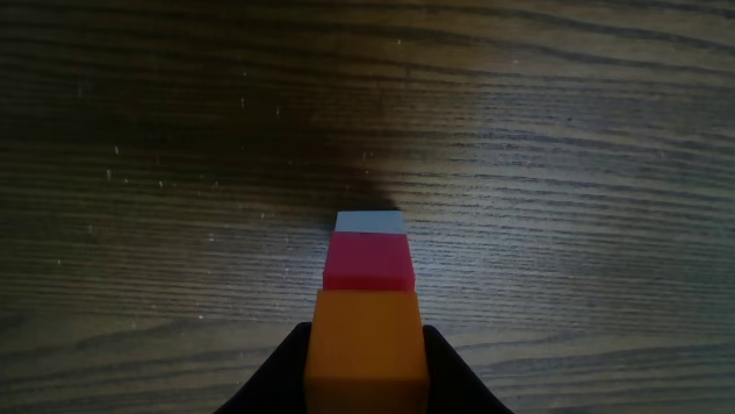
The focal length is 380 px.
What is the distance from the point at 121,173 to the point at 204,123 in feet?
0.135

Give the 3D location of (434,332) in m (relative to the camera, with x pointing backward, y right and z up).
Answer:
(-0.090, 0.016, -0.030)

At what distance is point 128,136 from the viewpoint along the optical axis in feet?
0.463

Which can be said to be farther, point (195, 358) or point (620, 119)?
point (195, 358)

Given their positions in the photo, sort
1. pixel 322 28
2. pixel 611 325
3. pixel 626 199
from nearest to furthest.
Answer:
pixel 322 28 → pixel 626 199 → pixel 611 325

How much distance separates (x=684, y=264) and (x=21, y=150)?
10.88 inches

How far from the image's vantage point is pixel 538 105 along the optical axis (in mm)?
139

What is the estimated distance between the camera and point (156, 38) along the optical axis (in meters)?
0.129

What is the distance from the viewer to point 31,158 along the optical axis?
144mm

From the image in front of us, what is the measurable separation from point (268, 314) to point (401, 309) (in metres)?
0.099

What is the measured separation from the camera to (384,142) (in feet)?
0.470

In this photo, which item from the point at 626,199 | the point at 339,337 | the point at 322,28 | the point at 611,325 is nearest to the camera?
the point at 339,337

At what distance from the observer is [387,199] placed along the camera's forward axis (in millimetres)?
151

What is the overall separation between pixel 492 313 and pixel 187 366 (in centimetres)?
14.8

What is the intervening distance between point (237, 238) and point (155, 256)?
38 mm

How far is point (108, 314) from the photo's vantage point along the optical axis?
170mm

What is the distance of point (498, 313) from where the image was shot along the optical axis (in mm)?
172

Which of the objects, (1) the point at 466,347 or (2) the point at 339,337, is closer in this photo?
(2) the point at 339,337

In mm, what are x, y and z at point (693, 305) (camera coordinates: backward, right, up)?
(-171, 147, -44)

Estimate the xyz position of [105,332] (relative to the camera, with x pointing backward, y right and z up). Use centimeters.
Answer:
(-17.3, -12.3, -5.9)

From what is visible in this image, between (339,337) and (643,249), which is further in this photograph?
(643,249)

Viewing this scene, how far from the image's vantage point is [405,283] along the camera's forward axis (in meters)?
0.108

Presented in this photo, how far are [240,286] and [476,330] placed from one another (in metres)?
0.109
